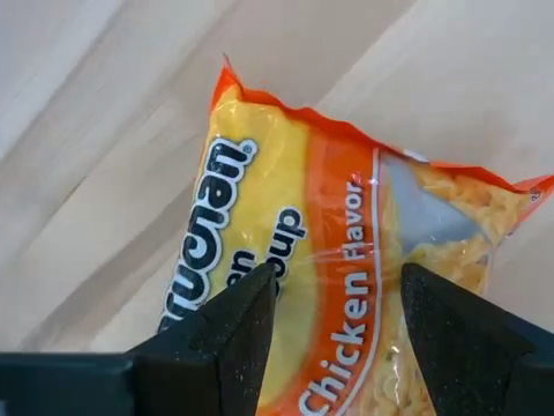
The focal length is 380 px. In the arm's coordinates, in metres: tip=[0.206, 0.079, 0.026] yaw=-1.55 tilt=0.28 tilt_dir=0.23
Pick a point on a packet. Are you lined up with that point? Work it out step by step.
Packet: at (320, 202)
Going straight down, the gripper lands at: (336, 277)
Offset right in the image ≈ -0.005 m
Offset up in the image ≈ 0.022 m
Image right, in the arm's axes = (cos(yaw), sin(yaw)) = (cos(-1.55), sin(-1.55)) = (0.021, -1.000)
Image up, in the arm's axes = (-sin(yaw), cos(yaw)) = (1.000, 0.021)
Move = offset right · image right + offset up · image up = -0.005 · (0.021, -1.000) + 0.022 · (1.000, 0.021) = (0.022, 0.005) m
Target = tip + move = (0.206, 0.079) + (0.022, 0.005) = (0.228, 0.084) m
Distance to move = √(0.022² + 0.005²) = 0.023 m
Lined up (within 0.02 m)? 0.023 ≥ 0.02, so no
